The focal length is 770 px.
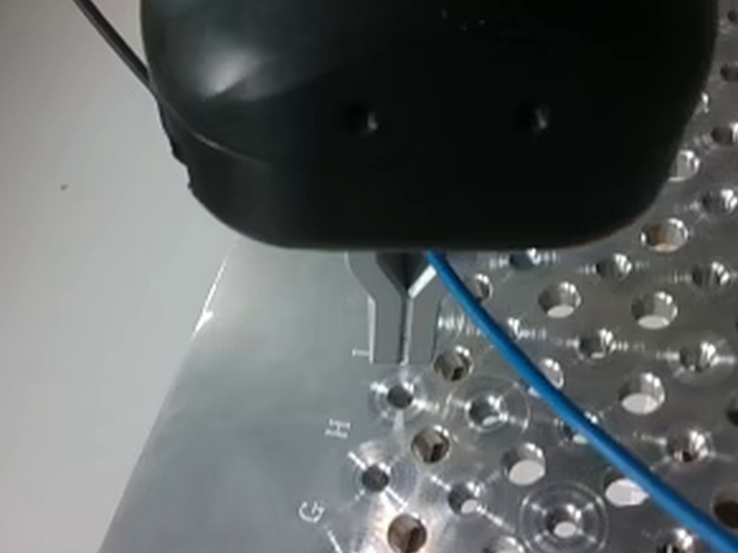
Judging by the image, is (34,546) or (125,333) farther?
(125,333)

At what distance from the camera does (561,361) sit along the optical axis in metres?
0.172

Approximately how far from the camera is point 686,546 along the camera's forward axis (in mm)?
146

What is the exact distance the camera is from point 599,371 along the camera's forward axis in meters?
0.169

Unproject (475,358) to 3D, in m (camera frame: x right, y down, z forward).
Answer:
(0.025, 0.019, 0.178)

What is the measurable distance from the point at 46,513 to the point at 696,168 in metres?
0.965

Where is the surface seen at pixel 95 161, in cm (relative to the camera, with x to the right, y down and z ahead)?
(-45.4, -19.1, 127.6)

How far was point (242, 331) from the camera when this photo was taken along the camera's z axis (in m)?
0.201

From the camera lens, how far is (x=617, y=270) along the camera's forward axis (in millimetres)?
181

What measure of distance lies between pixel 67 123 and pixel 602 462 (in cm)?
135.7

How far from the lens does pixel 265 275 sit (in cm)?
20.8

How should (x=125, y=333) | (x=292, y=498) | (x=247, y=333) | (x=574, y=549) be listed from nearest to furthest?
(x=574, y=549)
(x=292, y=498)
(x=247, y=333)
(x=125, y=333)

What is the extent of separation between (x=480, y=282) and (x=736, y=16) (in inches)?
3.86

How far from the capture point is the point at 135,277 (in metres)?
1.109

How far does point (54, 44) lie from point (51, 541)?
0.977 meters

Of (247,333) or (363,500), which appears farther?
(247,333)

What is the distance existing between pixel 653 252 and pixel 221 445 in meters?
0.111

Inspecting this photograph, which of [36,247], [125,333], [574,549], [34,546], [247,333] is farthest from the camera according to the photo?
[36,247]

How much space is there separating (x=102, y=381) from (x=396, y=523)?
94.4 centimetres

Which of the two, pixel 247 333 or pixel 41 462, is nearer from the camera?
pixel 247 333

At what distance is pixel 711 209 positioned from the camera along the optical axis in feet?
0.595

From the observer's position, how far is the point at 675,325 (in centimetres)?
16.9

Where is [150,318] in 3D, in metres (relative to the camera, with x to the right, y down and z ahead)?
(-0.303, 0.058, 1.060)
